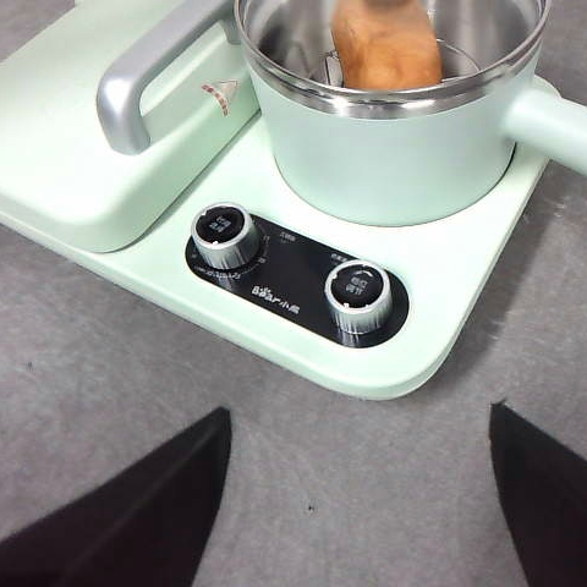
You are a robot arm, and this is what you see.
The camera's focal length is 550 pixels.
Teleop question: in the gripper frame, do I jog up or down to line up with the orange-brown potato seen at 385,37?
up
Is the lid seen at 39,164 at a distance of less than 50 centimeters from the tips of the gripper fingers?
yes
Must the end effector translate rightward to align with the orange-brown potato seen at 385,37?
yes
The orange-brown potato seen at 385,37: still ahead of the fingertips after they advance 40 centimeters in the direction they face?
no
